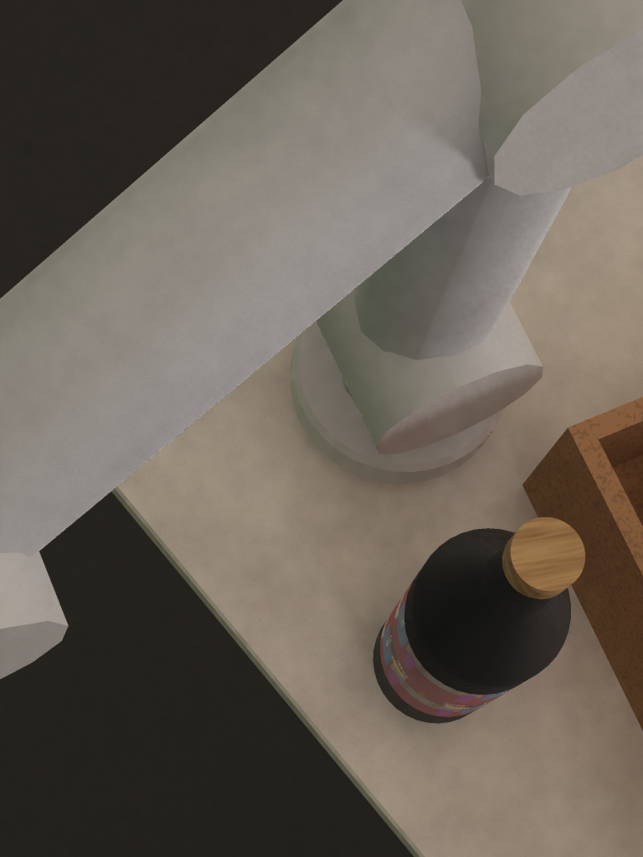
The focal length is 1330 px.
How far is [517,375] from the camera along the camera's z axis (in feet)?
2.427

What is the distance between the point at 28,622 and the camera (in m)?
0.478

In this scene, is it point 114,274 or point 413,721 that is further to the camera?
point 413,721

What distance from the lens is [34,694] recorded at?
1.707m

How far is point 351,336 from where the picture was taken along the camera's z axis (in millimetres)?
740

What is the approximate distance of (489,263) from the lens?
1.977 feet

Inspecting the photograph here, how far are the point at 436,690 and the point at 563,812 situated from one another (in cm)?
16.7

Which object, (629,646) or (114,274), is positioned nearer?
(114,274)

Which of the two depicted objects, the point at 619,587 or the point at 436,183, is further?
the point at 619,587

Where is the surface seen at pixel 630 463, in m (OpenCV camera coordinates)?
(0.199, 0.022, 0.859)

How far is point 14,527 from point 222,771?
1278mm

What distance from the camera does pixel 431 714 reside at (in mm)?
762

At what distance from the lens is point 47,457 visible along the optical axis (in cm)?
46.6

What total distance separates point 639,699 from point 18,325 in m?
0.483

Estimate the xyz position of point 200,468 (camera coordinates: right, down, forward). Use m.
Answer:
(-0.076, 0.025, 0.841)

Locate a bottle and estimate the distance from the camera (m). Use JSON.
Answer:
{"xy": [479, 619], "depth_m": 0.593}

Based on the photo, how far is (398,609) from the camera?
706 mm

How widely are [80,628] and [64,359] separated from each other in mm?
1328
